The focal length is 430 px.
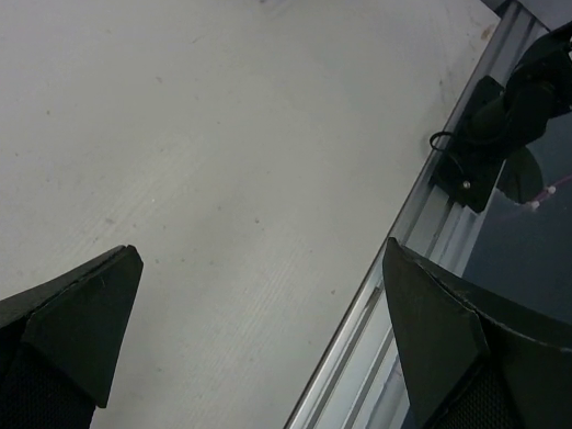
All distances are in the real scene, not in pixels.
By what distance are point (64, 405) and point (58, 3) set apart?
0.400 metres

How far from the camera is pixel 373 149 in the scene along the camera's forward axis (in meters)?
0.465

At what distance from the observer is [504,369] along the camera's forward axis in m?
0.077

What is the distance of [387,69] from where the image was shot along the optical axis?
513 mm

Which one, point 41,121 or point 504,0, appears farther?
point 504,0

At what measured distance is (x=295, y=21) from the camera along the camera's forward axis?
1.581ft

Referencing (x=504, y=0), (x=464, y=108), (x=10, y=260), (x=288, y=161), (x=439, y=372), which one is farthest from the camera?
(x=504, y=0)

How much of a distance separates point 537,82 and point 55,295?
44.3cm

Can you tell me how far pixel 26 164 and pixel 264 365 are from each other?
0.249 metres

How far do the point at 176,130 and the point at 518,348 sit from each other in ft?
1.172

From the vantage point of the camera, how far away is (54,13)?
376 mm

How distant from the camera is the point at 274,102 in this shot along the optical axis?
435 millimetres

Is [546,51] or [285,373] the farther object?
[546,51]

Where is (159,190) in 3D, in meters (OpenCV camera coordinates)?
(-0.108, -0.021, 0.363)

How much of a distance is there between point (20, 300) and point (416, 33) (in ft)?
1.887

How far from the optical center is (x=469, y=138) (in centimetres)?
49.3

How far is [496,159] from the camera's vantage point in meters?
0.496

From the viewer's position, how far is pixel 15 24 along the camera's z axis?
0.360 metres

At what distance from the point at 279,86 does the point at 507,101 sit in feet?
0.771

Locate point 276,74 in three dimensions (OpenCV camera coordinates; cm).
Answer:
(-1.0, -14.8, 44.8)

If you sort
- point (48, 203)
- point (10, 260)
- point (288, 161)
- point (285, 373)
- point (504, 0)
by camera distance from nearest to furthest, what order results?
point (10, 260), point (48, 203), point (285, 373), point (288, 161), point (504, 0)

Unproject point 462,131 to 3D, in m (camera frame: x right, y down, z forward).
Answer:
(0.209, -0.099, 0.504)

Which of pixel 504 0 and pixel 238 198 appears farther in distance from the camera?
pixel 504 0
